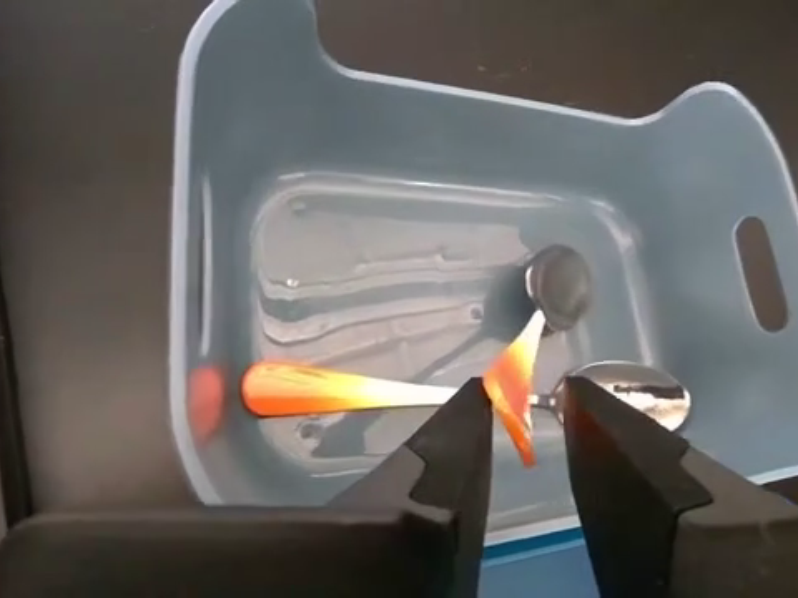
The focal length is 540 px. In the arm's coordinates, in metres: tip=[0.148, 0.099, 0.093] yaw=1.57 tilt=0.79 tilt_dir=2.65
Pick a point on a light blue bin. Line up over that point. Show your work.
Light blue bin: pixel (770, 399)
Going straight down, the gripper lands at: (386, 437)
Error right in the image ~ 0.128 m
Error up in the image ~ 0.014 m
Image right, in the arm's axes = (cos(yaw), sin(yaw)) = (cos(1.57), sin(1.57)) = (0.001, 1.000)
Image up, in the arm's axes = (-sin(yaw), cos(yaw)) = (-1.000, 0.001)
Move = error right * image right + error up * image up = 0.128 * (0.001, 1.000) + 0.014 * (-1.000, 0.001) = (-0.014, 0.128) m
Target = tip + move = (0.148, 0.099) + (-0.014, 0.128) = (0.134, 0.227) m
Length of the move = sqrt((-0.014)**2 + 0.128**2) = 0.129 m
Lined up before moving (within 0.02 m)? 0.129 >= 0.02, so no
